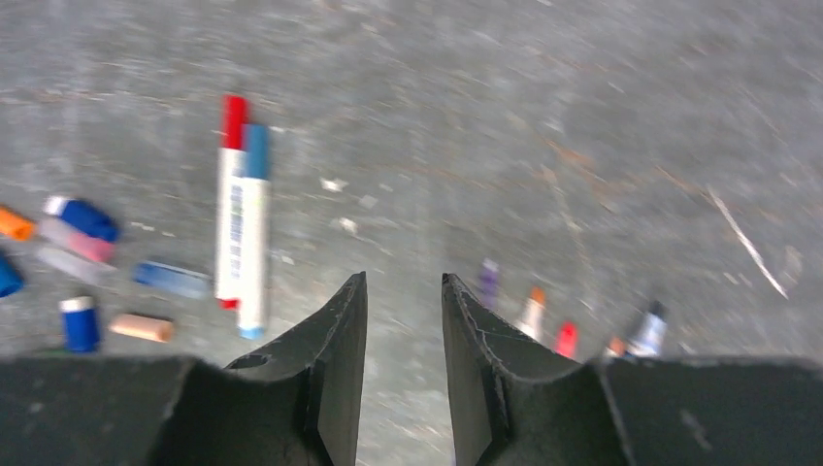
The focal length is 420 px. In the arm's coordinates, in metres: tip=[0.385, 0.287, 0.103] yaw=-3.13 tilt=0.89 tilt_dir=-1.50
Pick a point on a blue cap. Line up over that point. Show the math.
Blue cap: pixel (255, 131)
Spot straight below the gripper: (418, 263)
Offset right in the picture ~ -0.094 m
Offset up in the picture ~ 0.075 m
Picture right, in the arm's axes = (cos(yaw), sin(yaw)) = (cos(-3.13), sin(-3.13)) = (-1.000, -0.012)
Picture up, in the arm's axes = (-sin(yaw), cos(yaw)) = (0.012, -1.000)
Move = offset right * picture right + offset up * picture up = -0.094 * (-1.000, -0.012) + 0.075 * (0.012, -1.000) = (0.095, -0.074) m
Goal = tip + move = (0.385, 0.287) + (0.095, -0.074) = (0.480, 0.213) m
Distance to move = sqrt(0.095**2 + (-0.074)**2) = 0.120 m
Lined up already (within 0.02 m)? 0.120 >= 0.02, so no
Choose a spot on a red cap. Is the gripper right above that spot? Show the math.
Red cap: pixel (235, 107)
Spot straight below the gripper: (418, 263)
Offset right in the picture ~ -0.107 m
Offset up in the picture ~ 0.089 m
Picture right, in the arm's axes = (cos(yaw), sin(yaw)) = (cos(-3.13), sin(-3.13)) = (-1.000, -0.012)
Picture up, in the arm's axes = (-sin(yaw), cos(yaw)) = (0.012, -1.000)
Move = offset right * picture right + offset up * picture up = -0.107 * (-1.000, -0.012) + 0.089 * (0.012, -1.000) = (0.108, -0.088) m
Goal = tip + move = (0.385, 0.287) + (0.108, -0.088) = (0.493, 0.199) m
Distance to move = sqrt(0.108**2 + (-0.088)**2) = 0.139 m
Lined up (within 0.02 m)? 0.139 >= 0.02, so no
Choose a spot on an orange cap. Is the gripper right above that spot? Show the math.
Orange cap: pixel (24, 227)
Spot straight below the gripper: (418, 263)
Offset right in the picture ~ -0.243 m
Offset up in the picture ~ 0.020 m
Picture right, in the arm's axes = (cos(yaw), sin(yaw)) = (cos(-3.13), sin(-3.13)) = (-1.000, -0.012)
Picture up, in the arm's axes = (-sin(yaw), cos(yaw)) = (0.012, -1.000)
Move = offset right * picture right + offset up * picture up = -0.243 * (-1.000, -0.012) + 0.020 * (0.012, -1.000) = (0.243, -0.017) m
Goal = tip + move = (0.385, 0.287) + (0.243, -0.017) = (0.628, 0.270) m
Distance to move = sqrt(0.243**2 + (-0.017)**2) = 0.244 m
Lined up (within 0.02 m)? 0.244 >= 0.02, so no
